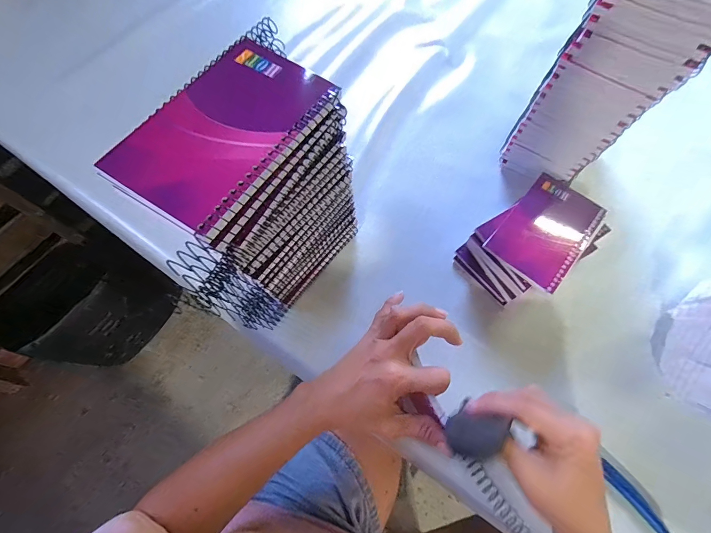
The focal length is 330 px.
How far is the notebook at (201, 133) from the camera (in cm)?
20.3
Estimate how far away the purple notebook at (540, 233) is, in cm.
35.6
